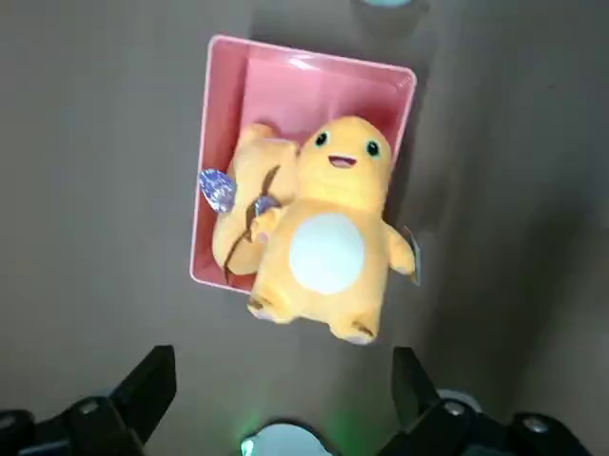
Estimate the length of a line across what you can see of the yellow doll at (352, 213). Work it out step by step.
Physical size ~ 22.0 cm
Edges: (289, 321), (390, 150)
Size in the image = sqrt((390 - 289)**2 + (321 - 150)**2) = 199 px
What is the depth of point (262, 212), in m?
0.44
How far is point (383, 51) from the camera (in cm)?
49.5
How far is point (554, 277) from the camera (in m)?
0.55
